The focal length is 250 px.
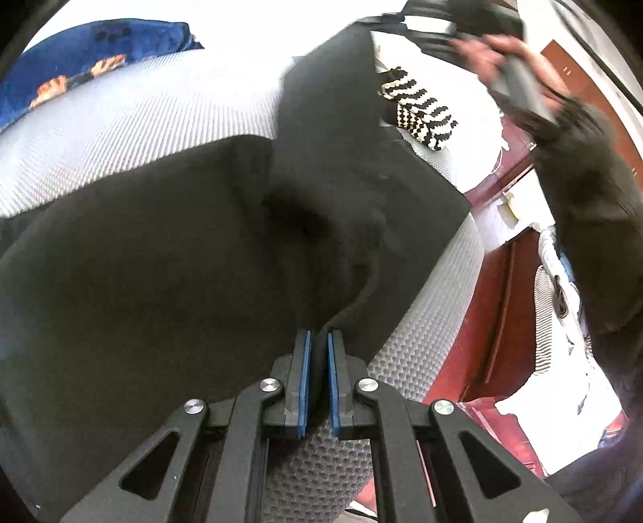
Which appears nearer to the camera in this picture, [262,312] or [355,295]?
[262,312]

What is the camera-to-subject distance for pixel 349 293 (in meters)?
0.15

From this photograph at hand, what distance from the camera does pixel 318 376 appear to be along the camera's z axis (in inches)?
4.60

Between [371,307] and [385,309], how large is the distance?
0.01 metres

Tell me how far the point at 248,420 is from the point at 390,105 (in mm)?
669

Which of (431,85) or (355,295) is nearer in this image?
(355,295)

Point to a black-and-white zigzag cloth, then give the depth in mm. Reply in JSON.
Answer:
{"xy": [422, 108], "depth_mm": 505}

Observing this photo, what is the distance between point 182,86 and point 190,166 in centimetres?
18.0

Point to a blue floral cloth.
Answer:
(80, 52)

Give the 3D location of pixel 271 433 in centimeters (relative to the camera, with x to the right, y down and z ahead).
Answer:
(-1.5, 5.0, 6.4)

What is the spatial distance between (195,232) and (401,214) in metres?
0.17

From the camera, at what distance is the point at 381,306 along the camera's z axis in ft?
0.52

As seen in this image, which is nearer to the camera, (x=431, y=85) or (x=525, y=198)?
(x=431, y=85)

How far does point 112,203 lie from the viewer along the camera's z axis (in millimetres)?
119

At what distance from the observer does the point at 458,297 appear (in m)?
0.22

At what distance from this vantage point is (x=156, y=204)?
13.2cm

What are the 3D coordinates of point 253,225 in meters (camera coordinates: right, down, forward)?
(-0.041, -0.030, 0.152)

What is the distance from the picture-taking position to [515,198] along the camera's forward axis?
87.87 inches

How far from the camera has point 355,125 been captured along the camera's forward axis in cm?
17.5
